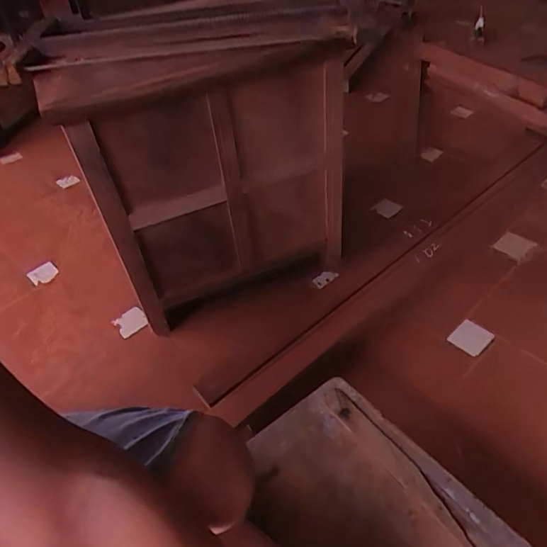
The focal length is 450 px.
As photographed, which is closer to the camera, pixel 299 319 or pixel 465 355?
pixel 465 355

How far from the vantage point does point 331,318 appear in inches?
35.17

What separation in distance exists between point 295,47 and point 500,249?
0.656m

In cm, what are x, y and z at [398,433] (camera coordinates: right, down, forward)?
(16.7, 21.4, 59.9)

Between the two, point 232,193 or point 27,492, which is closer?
point 27,492

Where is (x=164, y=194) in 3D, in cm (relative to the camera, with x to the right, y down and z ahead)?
(-17.7, -12.9, 72.8)

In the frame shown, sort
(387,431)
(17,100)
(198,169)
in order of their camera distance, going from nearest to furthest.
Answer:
(387,431), (198,169), (17,100)

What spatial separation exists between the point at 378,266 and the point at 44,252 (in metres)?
0.845

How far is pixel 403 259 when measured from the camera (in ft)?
3.042

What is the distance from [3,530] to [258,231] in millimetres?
632

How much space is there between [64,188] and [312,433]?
1.122 m

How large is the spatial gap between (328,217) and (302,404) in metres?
0.417

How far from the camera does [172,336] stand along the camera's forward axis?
2.943ft

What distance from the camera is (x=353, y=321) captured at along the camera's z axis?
0.878 meters

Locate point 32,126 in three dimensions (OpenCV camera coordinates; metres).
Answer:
(-0.789, -0.482, 1.468)

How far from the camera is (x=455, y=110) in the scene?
1.489 metres

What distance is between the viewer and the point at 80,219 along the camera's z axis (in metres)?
1.239

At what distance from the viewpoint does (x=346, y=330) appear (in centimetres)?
86.6

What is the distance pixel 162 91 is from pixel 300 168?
0.267 meters

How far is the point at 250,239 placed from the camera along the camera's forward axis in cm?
83.3

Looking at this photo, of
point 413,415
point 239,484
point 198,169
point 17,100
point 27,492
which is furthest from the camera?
point 17,100

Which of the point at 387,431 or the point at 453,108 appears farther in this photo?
the point at 453,108

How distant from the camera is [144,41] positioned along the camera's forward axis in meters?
0.794
